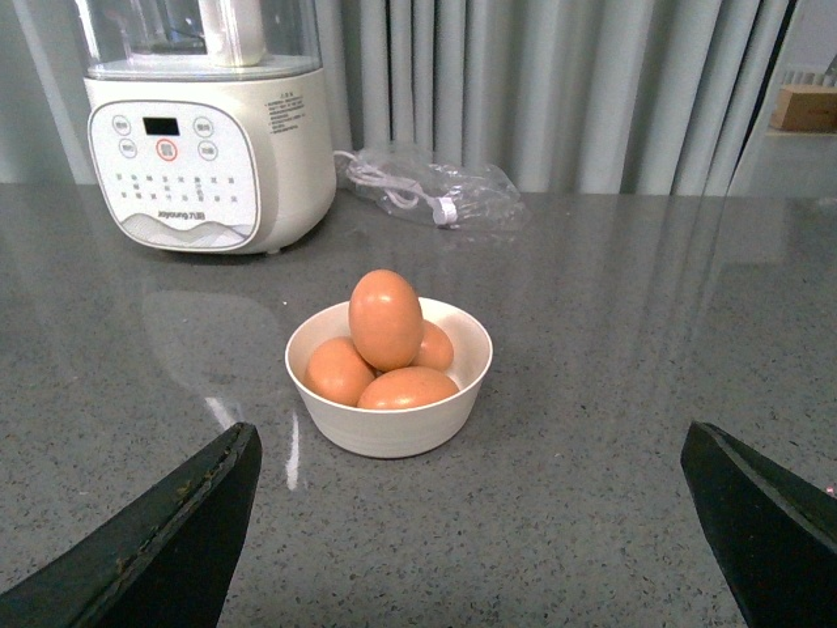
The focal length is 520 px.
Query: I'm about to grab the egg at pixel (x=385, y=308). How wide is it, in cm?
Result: 4.1 cm
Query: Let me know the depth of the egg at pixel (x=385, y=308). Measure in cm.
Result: 28.6 cm
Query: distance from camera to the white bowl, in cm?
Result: 26.7 cm
